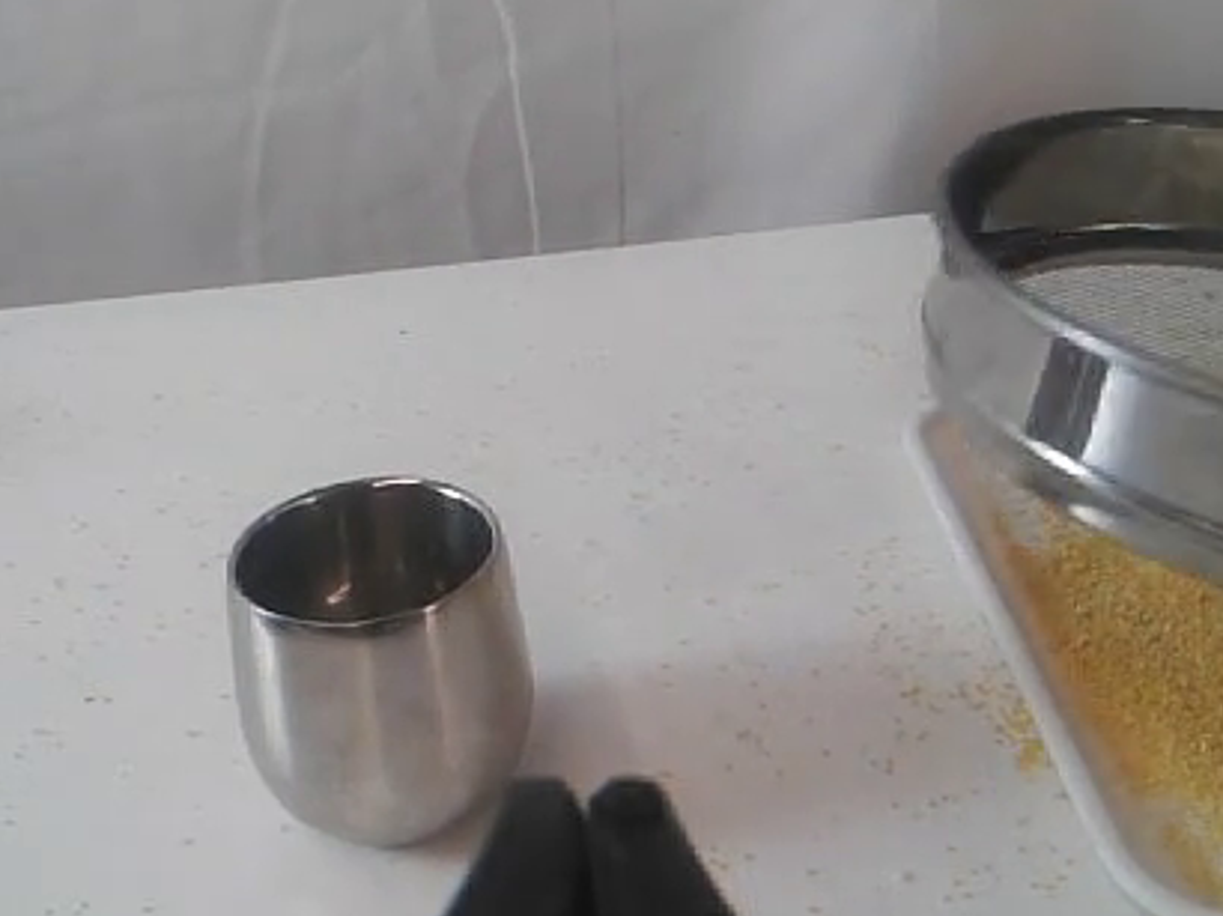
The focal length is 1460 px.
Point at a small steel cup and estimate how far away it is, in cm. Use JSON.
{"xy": [374, 651], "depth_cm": 33.2}
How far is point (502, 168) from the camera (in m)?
0.793
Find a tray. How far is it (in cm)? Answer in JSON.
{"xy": [1164, 875], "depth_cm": 35.2}
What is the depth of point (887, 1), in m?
0.760
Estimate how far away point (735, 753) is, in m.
0.398
